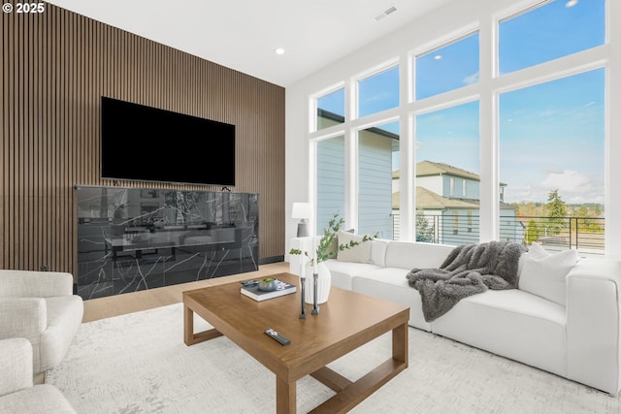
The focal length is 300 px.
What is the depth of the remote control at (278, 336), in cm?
152.2
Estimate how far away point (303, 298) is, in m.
1.801
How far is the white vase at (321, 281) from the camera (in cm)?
197.5
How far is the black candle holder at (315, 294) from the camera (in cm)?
185.0
